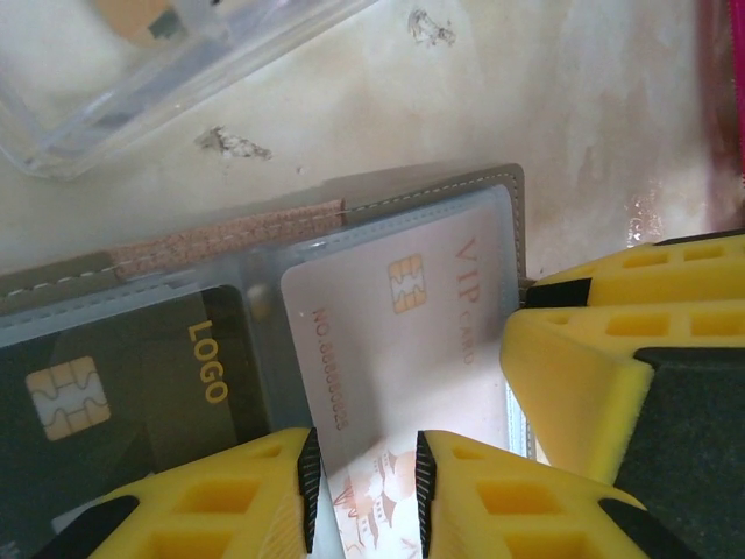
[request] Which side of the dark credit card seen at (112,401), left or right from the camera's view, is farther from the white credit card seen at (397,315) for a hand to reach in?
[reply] left
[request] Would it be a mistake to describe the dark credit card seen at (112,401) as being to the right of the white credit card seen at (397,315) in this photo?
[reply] yes
